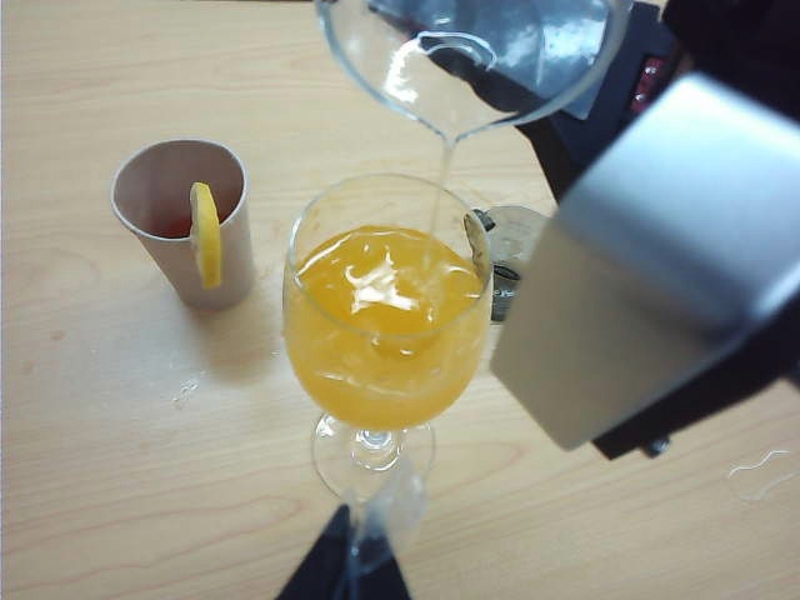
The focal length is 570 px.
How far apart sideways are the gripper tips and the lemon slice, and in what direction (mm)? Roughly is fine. left 90mm
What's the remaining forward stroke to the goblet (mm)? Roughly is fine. 97mm
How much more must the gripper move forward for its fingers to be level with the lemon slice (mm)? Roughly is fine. 188mm
